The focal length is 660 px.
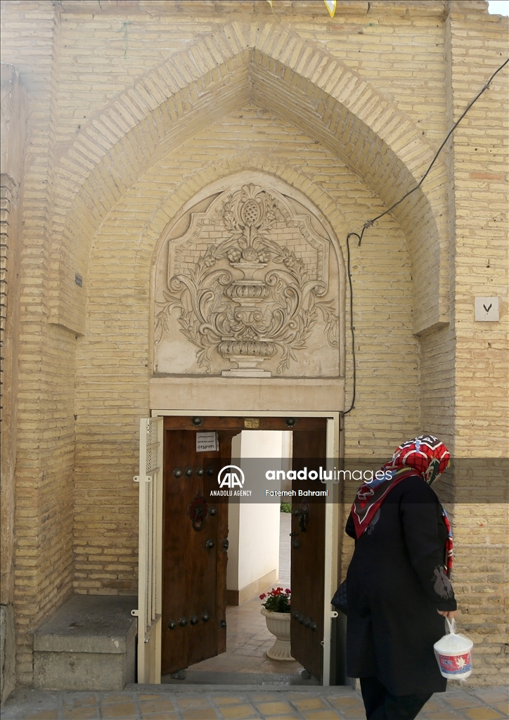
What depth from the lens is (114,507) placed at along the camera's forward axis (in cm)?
549

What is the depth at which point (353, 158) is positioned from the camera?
5496 mm

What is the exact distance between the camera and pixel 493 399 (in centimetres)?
471

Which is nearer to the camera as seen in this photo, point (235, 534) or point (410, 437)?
point (410, 437)

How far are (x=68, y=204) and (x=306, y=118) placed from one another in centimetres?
208

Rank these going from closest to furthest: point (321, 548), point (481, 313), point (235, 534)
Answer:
point (481, 313) → point (321, 548) → point (235, 534)

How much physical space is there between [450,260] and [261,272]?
1.61 meters

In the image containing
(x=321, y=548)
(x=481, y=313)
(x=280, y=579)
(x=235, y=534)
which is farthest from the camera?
(x=280, y=579)

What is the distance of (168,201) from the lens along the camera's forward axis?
18.5ft

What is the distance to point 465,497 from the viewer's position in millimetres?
4680

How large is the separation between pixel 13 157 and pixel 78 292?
3.83 feet

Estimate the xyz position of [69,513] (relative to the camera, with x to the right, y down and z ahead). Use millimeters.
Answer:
(-1516, 1257, 5387)

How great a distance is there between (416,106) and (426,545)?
11.4ft

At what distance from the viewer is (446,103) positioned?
16.3 feet

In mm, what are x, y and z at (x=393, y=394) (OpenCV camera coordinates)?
(1174, 288, 5562)

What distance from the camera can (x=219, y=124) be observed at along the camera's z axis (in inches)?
225

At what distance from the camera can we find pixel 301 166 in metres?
5.71

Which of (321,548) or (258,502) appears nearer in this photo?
(321,548)

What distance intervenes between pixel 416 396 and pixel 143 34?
362 centimetres

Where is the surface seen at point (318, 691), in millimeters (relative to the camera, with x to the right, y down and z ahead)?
(456, 2349, 4664)

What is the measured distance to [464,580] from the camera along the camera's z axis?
4.69 m

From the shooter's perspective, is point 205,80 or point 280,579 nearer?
point 205,80

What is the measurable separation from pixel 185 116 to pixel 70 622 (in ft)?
13.1
